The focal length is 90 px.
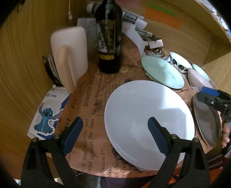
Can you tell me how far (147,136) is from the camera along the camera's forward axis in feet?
0.457

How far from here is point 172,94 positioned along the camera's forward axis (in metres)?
0.192

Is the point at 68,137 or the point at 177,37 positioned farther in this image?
the point at 177,37

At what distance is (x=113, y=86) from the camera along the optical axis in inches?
8.85

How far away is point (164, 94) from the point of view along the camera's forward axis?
0.199 m

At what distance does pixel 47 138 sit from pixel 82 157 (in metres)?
0.068

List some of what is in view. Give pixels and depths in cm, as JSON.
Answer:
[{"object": "newspaper-covered bench", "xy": [89, 104], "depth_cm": 19.1}]

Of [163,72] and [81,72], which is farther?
[163,72]

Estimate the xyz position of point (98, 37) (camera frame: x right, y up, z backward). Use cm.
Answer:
(-4.2, 14.0, -19.2)

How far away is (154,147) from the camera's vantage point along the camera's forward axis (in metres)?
0.124

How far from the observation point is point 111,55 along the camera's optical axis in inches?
8.93

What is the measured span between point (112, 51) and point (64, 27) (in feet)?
0.492

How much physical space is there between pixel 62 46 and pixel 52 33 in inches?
2.65

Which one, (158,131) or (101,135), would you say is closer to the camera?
(158,131)

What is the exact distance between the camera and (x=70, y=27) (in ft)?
0.558

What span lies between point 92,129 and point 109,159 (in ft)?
0.208

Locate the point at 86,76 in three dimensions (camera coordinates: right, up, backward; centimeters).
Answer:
(-7.2, 4.3, -21.2)

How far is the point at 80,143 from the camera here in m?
0.130
